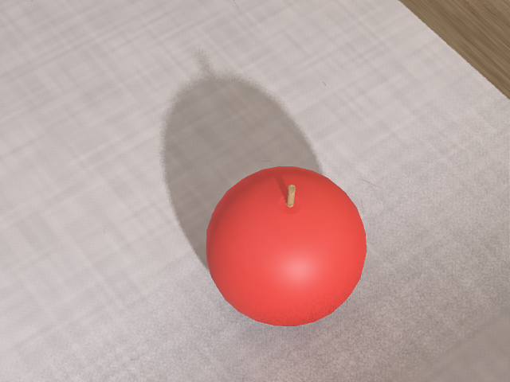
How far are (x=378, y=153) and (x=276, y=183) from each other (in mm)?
90

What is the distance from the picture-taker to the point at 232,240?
1.351 ft

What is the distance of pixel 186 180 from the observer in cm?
48.3

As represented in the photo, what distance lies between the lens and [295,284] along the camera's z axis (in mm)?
407

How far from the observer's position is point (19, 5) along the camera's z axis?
1.761 ft

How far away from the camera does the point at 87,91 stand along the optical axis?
509 millimetres

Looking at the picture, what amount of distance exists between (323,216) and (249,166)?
0.276ft

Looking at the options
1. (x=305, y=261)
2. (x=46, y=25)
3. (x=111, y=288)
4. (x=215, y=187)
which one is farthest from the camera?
(x=46, y=25)

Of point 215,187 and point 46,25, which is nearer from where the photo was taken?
point 215,187

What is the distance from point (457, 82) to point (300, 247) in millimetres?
152

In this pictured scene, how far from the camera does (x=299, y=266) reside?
15.95 inches

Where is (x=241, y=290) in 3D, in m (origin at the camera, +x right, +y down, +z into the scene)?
(-0.005, 0.035, 0.414)

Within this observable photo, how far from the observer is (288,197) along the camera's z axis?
15.99 inches

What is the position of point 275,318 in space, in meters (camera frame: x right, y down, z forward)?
(0.007, 0.046, 0.418)

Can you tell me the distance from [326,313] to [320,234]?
0.034m

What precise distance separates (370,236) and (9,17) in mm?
196

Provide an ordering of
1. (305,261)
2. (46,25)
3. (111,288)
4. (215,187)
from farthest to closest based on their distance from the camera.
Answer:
1. (46,25)
2. (215,187)
3. (111,288)
4. (305,261)

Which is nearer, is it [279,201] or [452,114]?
[279,201]

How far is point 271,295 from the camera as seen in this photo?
409 mm

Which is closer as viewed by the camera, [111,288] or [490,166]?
[111,288]

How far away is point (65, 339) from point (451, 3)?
0.496 metres

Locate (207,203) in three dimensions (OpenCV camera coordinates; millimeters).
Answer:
(-19, 5, 477)

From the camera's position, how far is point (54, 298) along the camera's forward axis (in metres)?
0.449
